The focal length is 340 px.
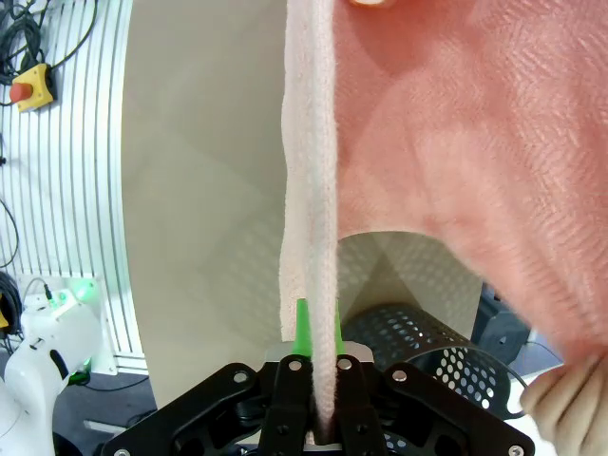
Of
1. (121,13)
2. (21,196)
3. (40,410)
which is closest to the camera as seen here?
(40,410)

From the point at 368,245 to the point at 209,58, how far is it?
36.1 centimetres

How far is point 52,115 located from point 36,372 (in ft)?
1.61

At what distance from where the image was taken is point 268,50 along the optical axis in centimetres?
43.3

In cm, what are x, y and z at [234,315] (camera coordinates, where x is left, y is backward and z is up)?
(11.2, -52.1, -12.8)

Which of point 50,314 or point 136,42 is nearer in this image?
point 136,42

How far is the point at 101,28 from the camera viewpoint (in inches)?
19.81

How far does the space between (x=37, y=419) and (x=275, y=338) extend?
43.7cm

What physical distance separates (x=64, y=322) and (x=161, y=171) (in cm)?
38.3

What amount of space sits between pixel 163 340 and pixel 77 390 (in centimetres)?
172.4

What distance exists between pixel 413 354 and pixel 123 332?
605 millimetres

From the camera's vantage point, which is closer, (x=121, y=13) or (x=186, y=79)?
(x=186, y=79)

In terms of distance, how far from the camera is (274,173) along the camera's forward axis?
0.47 m

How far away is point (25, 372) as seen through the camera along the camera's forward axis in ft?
1.29

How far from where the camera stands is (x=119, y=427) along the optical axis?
5.418 ft

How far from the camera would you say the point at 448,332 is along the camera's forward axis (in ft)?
1.32

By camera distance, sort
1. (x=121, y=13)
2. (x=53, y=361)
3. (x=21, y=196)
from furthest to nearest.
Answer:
(x=21, y=196), (x=121, y=13), (x=53, y=361)

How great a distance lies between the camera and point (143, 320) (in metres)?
0.51

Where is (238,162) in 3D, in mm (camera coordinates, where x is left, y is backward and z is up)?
(93, -467, 100)

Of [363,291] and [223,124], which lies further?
[363,291]

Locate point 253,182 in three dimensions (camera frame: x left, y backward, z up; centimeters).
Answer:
(7.3, -47.6, 7.2)

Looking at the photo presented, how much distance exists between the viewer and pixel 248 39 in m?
0.43

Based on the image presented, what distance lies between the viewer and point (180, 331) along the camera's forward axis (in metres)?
0.52
